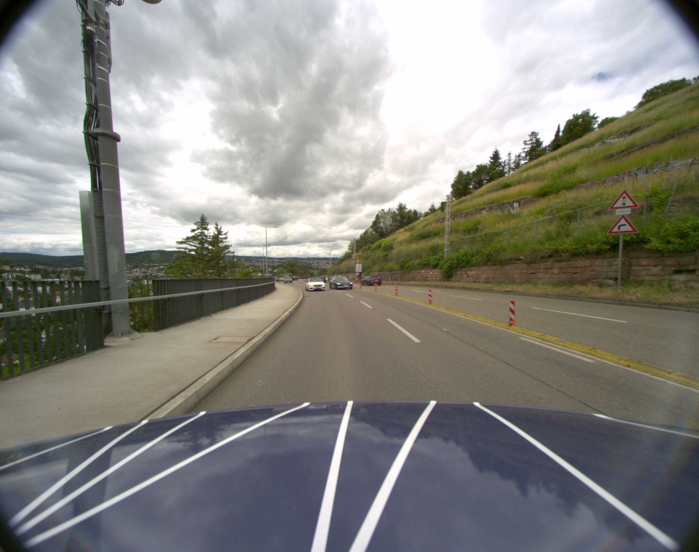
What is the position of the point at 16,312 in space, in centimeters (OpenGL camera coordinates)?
(-469, -48, -344)

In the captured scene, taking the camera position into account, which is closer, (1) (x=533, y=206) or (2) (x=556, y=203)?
(2) (x=556, y=203)

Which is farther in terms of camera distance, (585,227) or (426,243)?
(426,243)

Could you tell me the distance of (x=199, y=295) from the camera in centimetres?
812

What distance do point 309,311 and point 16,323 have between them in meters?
9.05

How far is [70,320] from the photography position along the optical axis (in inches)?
162

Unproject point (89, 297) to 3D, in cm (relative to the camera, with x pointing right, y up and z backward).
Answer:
(-473, -33, -445)

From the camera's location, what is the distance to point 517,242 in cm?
1711

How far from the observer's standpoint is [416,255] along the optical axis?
30.7 m

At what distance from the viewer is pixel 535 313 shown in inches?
359

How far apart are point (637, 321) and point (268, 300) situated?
15.6 metres

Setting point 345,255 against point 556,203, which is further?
point 345,255

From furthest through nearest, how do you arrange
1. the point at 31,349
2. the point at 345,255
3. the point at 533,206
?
the point at 345,255 > the point at 533,206 > the point at 31,349

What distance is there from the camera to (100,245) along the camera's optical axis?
16.4ft

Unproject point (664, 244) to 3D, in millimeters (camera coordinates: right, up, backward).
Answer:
(11426, 1227, -8932)

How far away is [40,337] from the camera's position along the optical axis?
3.68 m

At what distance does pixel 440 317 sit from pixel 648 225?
9110 millimetres

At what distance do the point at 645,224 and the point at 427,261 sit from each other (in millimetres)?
17156

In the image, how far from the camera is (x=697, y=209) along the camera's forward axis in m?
8.93

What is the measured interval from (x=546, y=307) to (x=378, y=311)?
693cm

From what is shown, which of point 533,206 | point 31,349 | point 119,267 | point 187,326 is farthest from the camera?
point 533,206

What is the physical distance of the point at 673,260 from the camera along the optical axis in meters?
8.79

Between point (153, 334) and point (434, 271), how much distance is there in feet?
77.5
